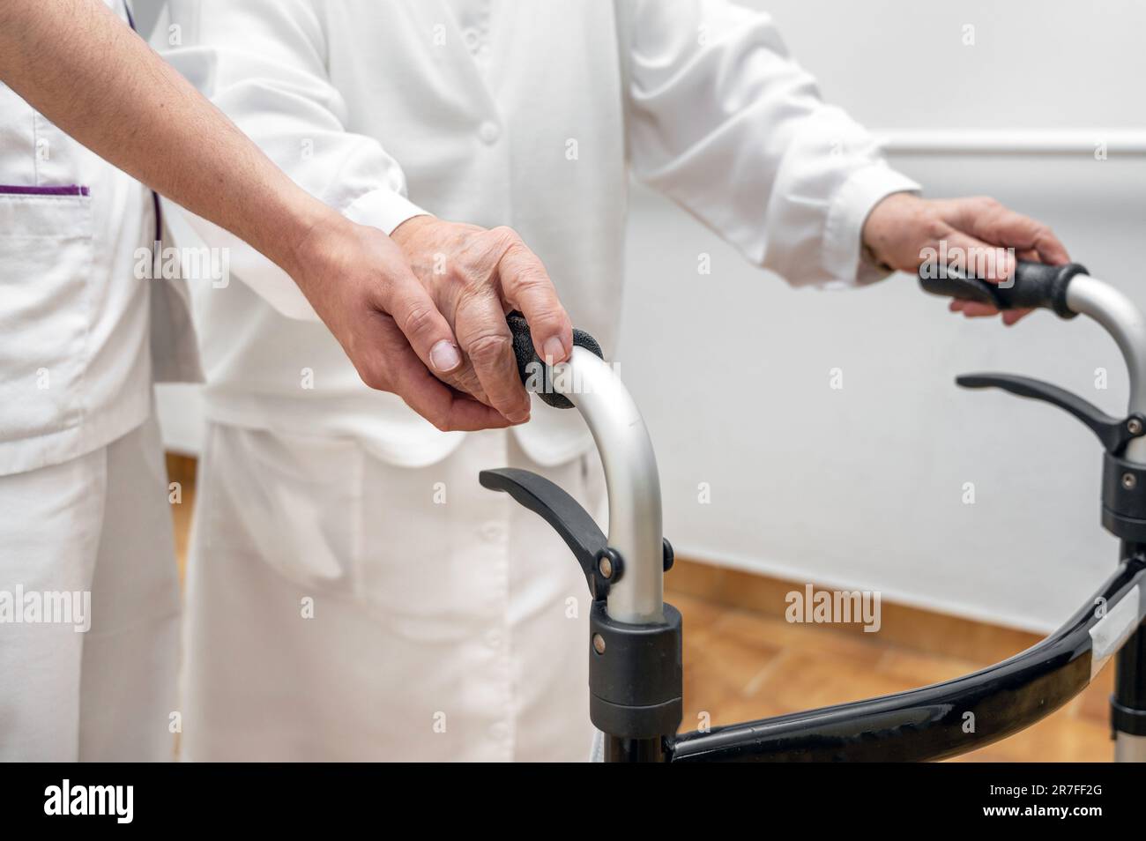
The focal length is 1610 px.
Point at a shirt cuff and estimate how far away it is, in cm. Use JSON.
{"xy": [854, 221], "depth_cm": 109.6}
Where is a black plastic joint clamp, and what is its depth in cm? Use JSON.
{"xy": [635, 675], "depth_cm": 74.7}
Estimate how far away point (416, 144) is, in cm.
105.5
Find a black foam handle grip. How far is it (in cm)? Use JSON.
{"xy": [1011, 294], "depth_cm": 101.7}
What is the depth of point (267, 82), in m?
0.96
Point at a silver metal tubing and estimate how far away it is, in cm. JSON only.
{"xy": [622, 482], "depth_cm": 74.8}
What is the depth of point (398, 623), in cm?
112.2
